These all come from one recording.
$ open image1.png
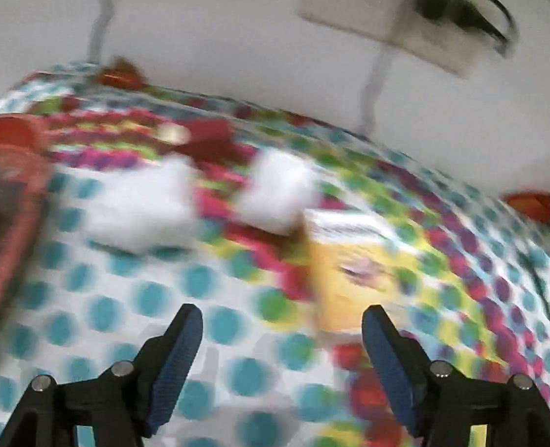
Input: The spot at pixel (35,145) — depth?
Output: Seen from the camera, the spot at pixel (35,145) lies at a depth of 20.4 cm.
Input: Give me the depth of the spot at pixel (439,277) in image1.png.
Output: Along the camera's viewing axis, the spot at pixel (439,277) in image1.png is 22.1 cm out.
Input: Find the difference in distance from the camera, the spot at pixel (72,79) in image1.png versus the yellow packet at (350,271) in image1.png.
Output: The range offset of the spot at pixel (72,79) in image1.png beyond the yellow packet at (350,271) in image1.png is 12.6 cm.
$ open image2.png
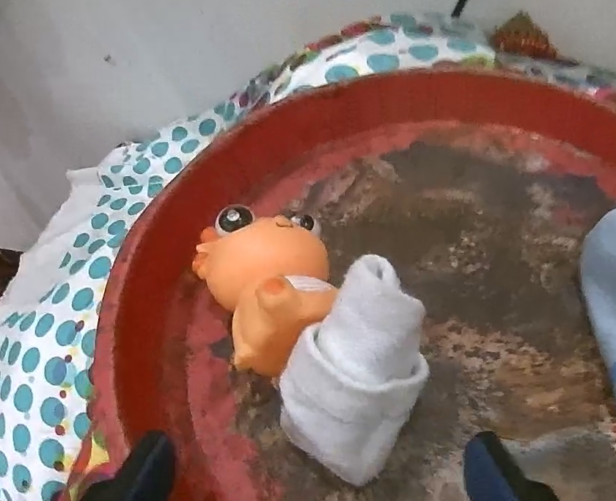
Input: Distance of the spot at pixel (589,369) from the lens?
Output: The camera is separated from the spot at pixel (589,369) by 16.2 cm.
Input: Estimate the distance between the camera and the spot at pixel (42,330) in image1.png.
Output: Measured from the camera, the spot at pixel (42,330) in image1.png is 14.7 cm away.
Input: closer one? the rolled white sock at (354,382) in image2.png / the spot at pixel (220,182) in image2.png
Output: Checking the rolled white sock at (354,382) in image2.png against the spot at pixel (220,182) in image2.png, the one with less depth is the rolled white sock at (354,382) in image2.png.
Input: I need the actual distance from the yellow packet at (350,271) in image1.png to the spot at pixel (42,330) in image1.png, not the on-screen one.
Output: In the real scene, the yellow packet at (350,271) in image1.png and the spot at pixel (42,330) in image1.png are separated by 20.7 cm, point to point.
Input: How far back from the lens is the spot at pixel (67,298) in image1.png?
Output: By my estimate, the spot at pixel (67,298) in image1.png is 16.5 cm from the camera.
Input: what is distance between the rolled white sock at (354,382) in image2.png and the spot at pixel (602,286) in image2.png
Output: The spot at pixel (602,286) in image2.png lies at a distance from the rolled white sock at (354,382) in image2.png of about 12.9 cm.
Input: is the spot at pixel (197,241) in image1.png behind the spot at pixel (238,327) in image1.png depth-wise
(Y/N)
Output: Y
